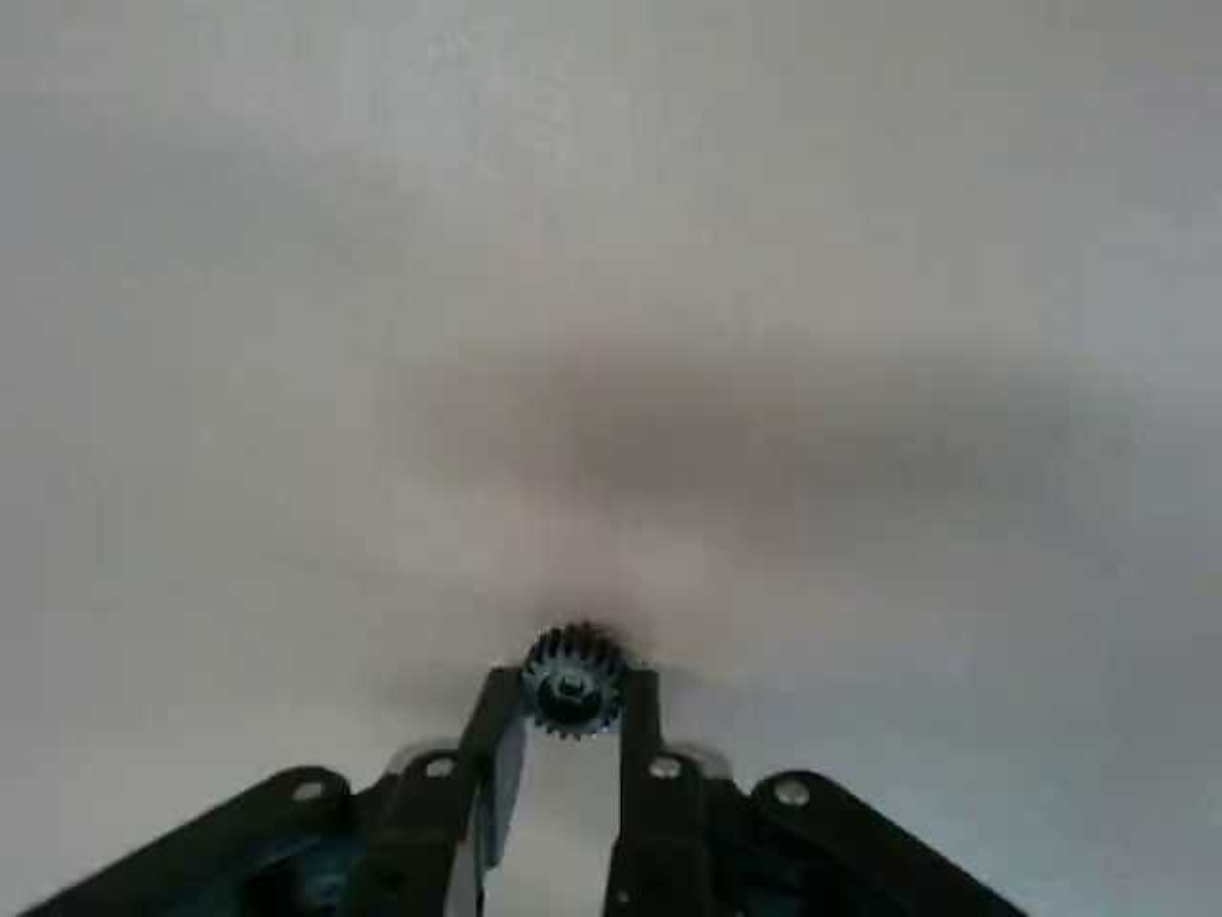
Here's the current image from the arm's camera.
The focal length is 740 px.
- What would you say the width of the gear located at (x=575, y=663) is?
- The real-world width of the gear located at (x=575, y=663) is close to 2 cm.
- The gear located at (x=575, y=663) — depth?
- From the lens, the gear located at (x=575, y=663) is about 14 cm away.
